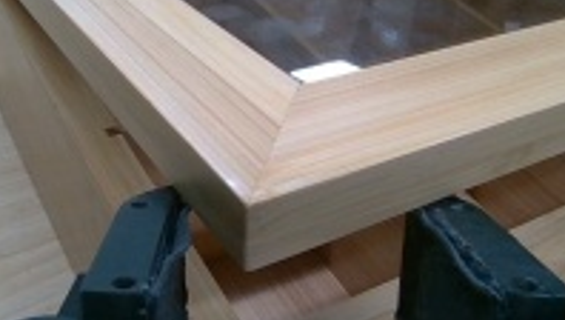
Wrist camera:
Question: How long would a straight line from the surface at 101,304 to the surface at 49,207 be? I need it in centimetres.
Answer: About 15.7 centimetres.

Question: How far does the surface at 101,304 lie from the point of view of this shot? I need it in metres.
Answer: About 0.069 metres.

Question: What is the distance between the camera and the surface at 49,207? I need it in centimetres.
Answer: About 21.3 centimetres.

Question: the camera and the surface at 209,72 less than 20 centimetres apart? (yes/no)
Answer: Yes.

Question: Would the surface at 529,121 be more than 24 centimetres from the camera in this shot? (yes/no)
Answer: No.

